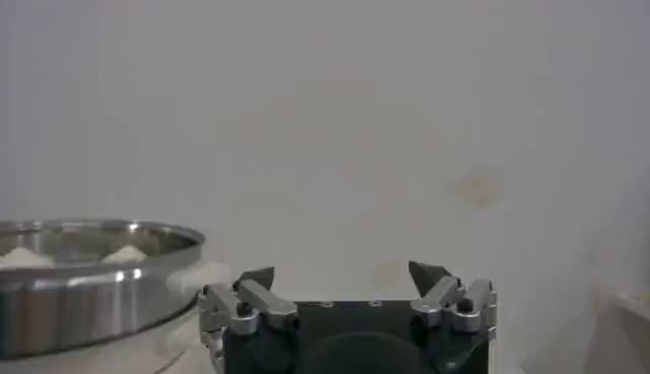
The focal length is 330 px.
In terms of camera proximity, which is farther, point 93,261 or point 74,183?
point 74,183

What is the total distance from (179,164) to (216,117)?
129mm

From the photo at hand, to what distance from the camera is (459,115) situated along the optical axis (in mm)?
607

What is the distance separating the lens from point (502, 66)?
0.590 metres

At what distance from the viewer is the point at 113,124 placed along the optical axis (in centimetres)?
71.9

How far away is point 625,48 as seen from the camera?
1.816 ft

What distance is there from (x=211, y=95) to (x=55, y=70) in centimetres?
38.1

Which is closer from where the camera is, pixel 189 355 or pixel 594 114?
pixel 189 355

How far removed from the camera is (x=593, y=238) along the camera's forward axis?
576mm

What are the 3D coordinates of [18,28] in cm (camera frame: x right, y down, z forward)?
(-69.6, -36.6, 74.2)

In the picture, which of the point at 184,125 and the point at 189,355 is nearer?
the point at 189,355

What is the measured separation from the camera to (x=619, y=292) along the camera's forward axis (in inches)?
22.49

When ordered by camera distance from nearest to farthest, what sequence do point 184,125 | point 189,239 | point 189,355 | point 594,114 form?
1. point 189,355
2. point 189,239
3. point 594,114
4. point 184,125

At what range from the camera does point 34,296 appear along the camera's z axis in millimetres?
270

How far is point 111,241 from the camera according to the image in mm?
509

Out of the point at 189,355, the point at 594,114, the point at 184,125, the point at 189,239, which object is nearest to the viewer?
the point at 189,355

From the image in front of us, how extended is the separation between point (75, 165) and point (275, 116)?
0.478 meters

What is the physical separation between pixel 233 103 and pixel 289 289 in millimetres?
398

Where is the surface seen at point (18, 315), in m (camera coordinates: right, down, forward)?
(-0.250, 0.100, 0.266)

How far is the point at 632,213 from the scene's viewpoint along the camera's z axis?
562 mm

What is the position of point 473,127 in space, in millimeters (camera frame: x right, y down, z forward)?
(268, -117, 604)

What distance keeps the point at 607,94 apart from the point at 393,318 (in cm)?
66.5

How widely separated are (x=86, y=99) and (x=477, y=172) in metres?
0.837
